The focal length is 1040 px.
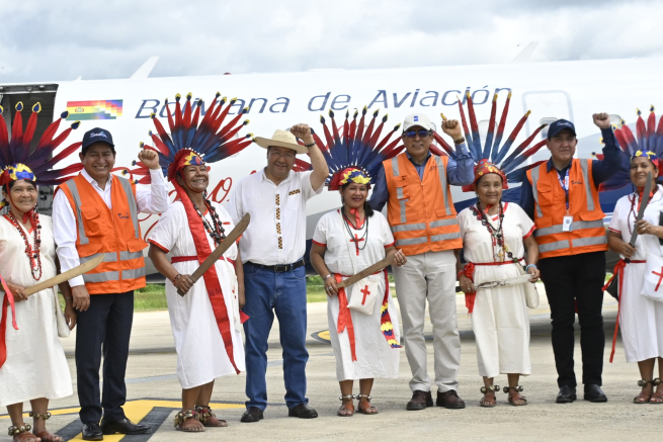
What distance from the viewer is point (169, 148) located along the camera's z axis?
12.0 m

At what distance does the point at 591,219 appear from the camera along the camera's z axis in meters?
7.41

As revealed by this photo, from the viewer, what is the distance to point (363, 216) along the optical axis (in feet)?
23.6

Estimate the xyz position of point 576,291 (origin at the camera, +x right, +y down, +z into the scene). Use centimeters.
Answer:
(175, 51, 748)

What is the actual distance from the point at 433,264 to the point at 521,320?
715mm

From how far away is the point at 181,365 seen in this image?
6458mm

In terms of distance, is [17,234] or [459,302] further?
[459,302]

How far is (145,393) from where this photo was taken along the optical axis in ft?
28.4

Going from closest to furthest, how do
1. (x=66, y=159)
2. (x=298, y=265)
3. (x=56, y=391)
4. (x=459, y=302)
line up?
(x=56, y=391), (x=298, y=265), (x=66, y=159), (x=459, y=302)

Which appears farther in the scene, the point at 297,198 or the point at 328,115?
the point at 328,115

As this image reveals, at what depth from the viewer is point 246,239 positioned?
6.87 meters

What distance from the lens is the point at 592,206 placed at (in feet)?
24.3

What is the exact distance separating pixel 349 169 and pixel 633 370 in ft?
12.8

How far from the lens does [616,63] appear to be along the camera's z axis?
12900mm

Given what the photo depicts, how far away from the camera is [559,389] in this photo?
7757 millimetres

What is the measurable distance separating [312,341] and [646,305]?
25.7 feet

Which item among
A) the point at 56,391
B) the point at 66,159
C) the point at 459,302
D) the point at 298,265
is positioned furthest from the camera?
the point at 459,302

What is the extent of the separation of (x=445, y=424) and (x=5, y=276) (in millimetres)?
2809

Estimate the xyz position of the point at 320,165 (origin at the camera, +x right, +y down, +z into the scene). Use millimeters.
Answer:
(-73, -361, 6743)

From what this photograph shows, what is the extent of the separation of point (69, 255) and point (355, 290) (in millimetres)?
1976

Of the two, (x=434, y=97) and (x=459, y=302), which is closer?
(x=434, y=97)

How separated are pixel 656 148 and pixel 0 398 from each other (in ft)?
27.6

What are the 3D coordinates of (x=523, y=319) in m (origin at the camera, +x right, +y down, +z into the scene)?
(1.33, 0.68, 7.19)
